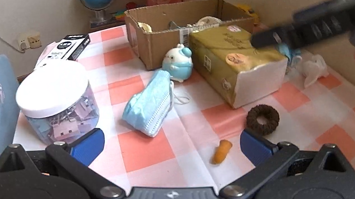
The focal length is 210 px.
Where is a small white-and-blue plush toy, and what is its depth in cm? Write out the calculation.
Pixel: (178, 63)
Opposite edges: (168, 51), (190, 75)
Size in pixels = sqrt((190 - 168)^2 + (75 - 51)^2) = 33 px
Actual size ≈ 4.9 cm
Distance from the camera = focal length * actual size / size in pixels = 210 * 4.9 / 33 = 31.2 cm
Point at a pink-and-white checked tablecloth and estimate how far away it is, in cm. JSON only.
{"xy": [144, 153], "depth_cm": 22.3}
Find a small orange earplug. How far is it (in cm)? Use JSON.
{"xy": [223, 151], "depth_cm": 20.5}
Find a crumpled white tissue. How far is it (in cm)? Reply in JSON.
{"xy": [315, 68], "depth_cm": 27.3}
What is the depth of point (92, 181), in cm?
6.6
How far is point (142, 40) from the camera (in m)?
0.329
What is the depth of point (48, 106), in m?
0.192
